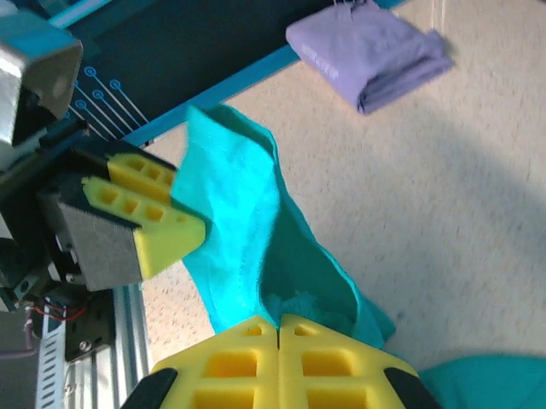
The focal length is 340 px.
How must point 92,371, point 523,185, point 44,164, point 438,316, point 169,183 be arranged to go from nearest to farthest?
point 44,164, point 169,183, point 438,316, point 523,185, point 92,371

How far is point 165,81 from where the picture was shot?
0.62 m

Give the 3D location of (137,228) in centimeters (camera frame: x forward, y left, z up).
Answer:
(15.3, 6.3, -1.0)

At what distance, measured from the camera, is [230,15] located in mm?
575

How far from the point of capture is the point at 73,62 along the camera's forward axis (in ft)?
0.50

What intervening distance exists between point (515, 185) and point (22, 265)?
0.44 m

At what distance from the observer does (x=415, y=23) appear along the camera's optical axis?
1.794ft

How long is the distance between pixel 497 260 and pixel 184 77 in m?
0.58

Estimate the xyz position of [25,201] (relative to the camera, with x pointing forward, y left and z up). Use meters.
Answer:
(0.148, 0.111, 0.003)

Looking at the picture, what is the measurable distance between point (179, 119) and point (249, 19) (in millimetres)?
222

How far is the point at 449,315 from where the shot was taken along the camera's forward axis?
1.049ft

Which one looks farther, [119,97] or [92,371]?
[119,97]

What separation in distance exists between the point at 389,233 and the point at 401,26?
0.33 metres

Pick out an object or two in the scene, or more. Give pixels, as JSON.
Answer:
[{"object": "teal fabric", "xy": [235, 222]}]

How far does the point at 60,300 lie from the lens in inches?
17.32

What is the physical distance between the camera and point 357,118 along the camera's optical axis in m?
0.48

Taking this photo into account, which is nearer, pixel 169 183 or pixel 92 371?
pixel 169 183

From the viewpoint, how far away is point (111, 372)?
0.40 m
